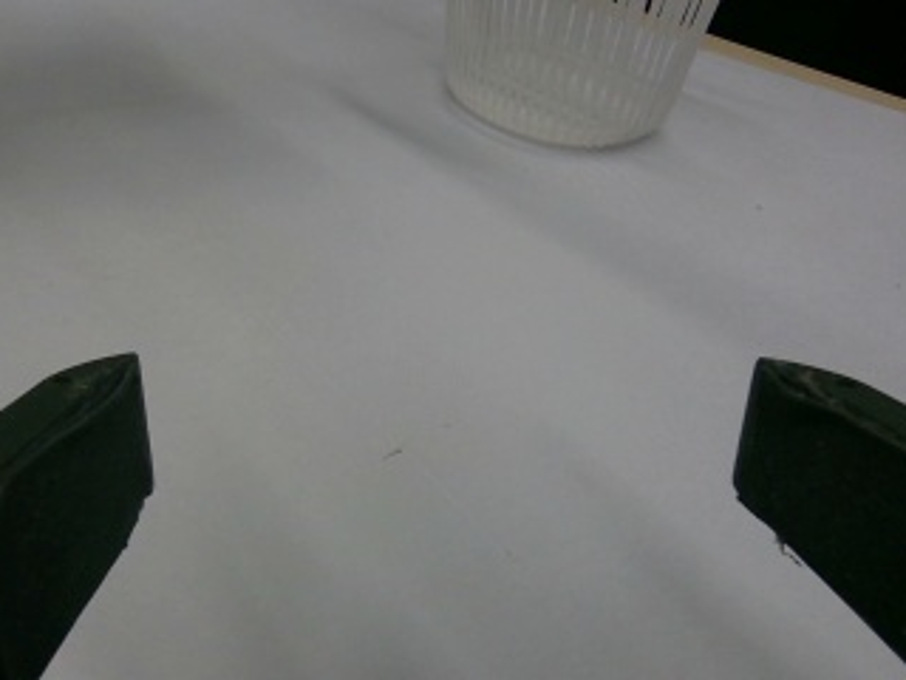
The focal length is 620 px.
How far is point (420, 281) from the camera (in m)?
0.233
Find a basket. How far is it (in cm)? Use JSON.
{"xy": [567, 63], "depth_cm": 28.4}
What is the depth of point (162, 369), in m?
0.196
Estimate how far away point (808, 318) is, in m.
0.226
